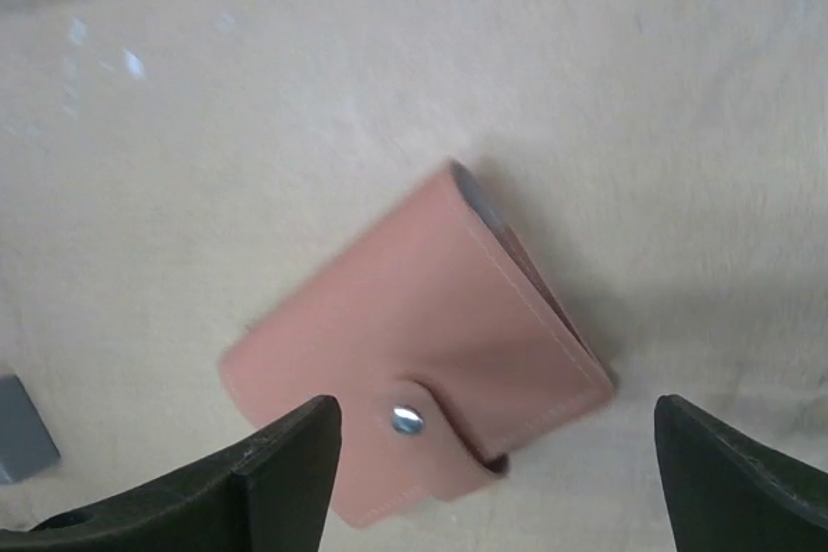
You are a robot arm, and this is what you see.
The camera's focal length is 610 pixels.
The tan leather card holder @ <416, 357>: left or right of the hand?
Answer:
Confirmed: left.
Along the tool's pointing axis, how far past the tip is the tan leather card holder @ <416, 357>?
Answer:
19 mm.
